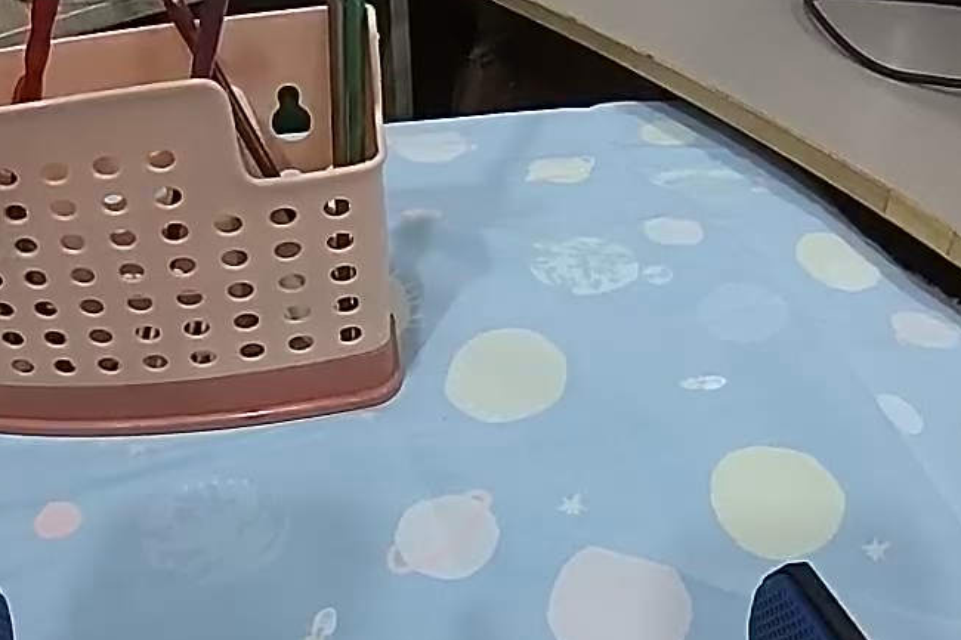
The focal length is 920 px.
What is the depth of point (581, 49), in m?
0.629
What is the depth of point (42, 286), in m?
0.327
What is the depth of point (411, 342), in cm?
39.9
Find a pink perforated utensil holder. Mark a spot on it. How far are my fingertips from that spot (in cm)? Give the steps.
Where the fingertips would meet: at (391, 582), depth ~ 12.9 cm
Pink perforated utensil holder: at (119, 278), depth ~ 32.4 cm
Forward = object depth - fingertip depth = 32.4 - 12.9 = 19.5 cm
Right of the fingertips ~ -9.7 cm
Down from the fingertips ~ -5.5 cm
Distance = sqrt(forward**2 + right**2 + down**2) = sqrt(19.5**2 + (-9.7)**2 + (-5.5)**2) = 22.5 cm
